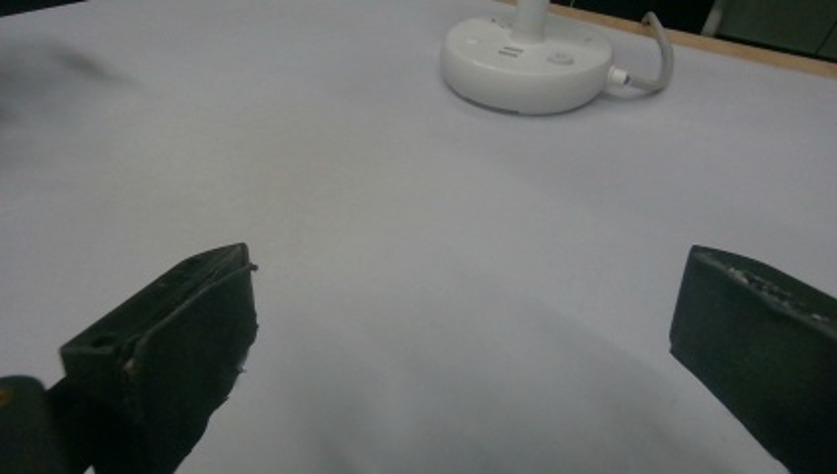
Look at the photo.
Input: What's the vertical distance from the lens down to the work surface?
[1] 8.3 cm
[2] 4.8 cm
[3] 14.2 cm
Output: [3] 14.2 cm
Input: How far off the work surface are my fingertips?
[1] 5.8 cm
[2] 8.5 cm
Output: [1] 5.8 cm
